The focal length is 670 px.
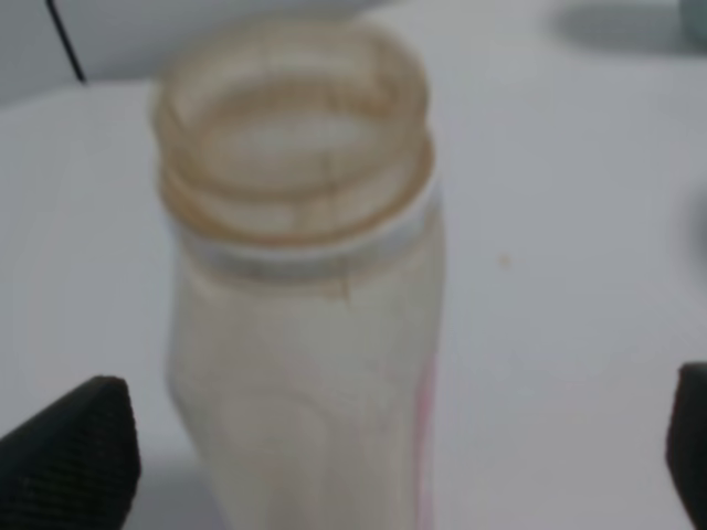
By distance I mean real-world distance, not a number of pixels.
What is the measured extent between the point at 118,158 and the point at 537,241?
0.664ft

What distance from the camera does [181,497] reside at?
19.0 cm

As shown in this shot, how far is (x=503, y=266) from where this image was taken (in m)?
0.261

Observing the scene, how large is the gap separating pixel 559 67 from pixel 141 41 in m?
0.247

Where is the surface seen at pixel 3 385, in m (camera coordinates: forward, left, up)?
(0.215, 0.113, -0.037)

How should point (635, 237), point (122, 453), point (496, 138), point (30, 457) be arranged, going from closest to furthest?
point (30, 457) < point (122, 453) < point (635, 237) < point (496, 138)

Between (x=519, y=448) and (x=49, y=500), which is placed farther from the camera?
(x=519, y=448)

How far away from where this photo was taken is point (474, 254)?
10.55 inches

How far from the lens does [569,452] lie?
0.198m

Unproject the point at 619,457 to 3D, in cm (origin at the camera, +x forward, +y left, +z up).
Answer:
(19.7, -7.5, -5.5)

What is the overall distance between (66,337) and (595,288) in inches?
7.46

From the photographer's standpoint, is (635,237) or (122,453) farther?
(635,237)

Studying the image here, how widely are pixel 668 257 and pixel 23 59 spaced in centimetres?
33.5

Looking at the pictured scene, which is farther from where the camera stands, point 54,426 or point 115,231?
point 115,231

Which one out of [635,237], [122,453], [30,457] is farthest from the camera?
[635,237]

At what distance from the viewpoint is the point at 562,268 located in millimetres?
260

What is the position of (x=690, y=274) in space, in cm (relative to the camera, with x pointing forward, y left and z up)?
(26.0, -12.7, -0.2)

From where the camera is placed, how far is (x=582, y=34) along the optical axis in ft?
1.448

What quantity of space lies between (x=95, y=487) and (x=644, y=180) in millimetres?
276

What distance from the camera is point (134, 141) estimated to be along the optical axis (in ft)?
1.125

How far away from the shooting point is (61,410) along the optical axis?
0.349 feet

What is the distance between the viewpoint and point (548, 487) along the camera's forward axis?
190mm

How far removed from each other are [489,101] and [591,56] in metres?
0.085
